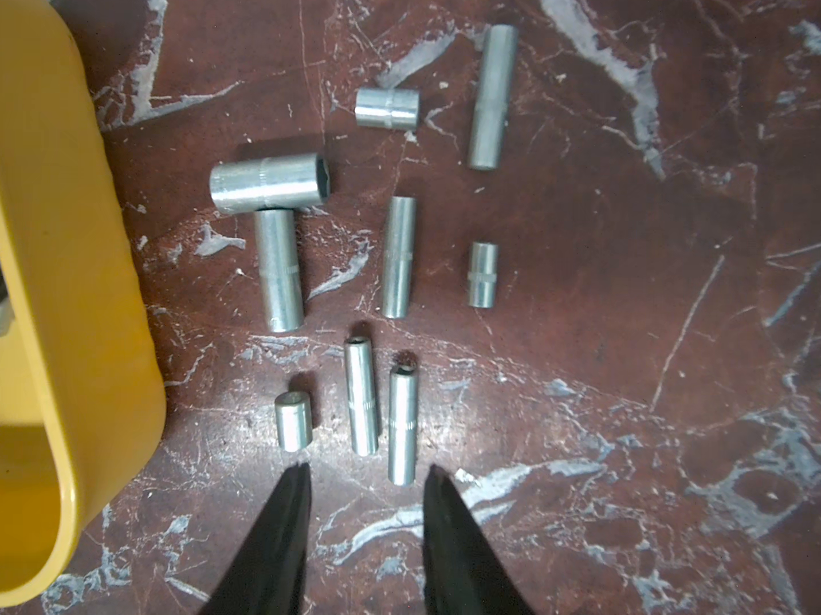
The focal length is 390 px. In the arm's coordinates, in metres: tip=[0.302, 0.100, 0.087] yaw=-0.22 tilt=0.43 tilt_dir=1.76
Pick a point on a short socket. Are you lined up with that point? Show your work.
Short socket: pixel (293, 403)
Spot straight below the gripper: (394, 382)
Gap right in the picture ≈ -0.044 m
Gap up in the picture ≈ -0.012 m
Picture right, in the arm's axes = (cos(yaw), sin(yaw)) = (cos(-0.22), sin(-0.22)) = (0.976, -0.218)
Picture up, in the arm's axes = (-sin(yaw), cos(yaw)) = (0.218, 0.976)
Move = gap right × picture right + gap up × picture up = -0.044 × (0.976, -0.218) + (-0.012) × (0.218, 0.976) = (-0.046, -0.002) m
Goal = tip + move = (0.302, 0.100) + (-0.046, -0.002) = (0.256, 0.098) m
Distance to move = √((-0.046)² + (-0.002)²) = 0.046 m
Lined up (within 0.02 m)? 0.046 ≥ 0.02, so no
